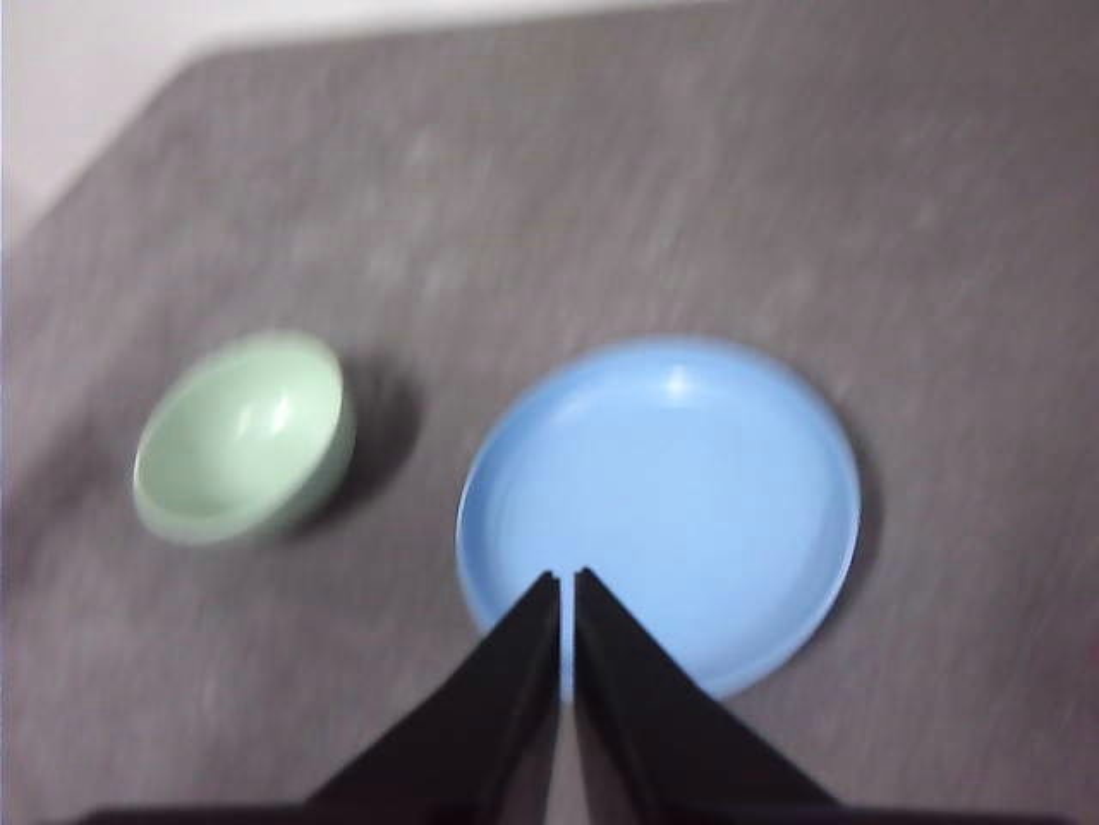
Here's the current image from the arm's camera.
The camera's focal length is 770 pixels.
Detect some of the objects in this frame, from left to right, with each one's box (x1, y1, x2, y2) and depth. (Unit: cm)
green bowl: [134, 332, 355, 545]; 51.1 cm
blue plate: [457, 339, 860, 696]; 40.5 cm

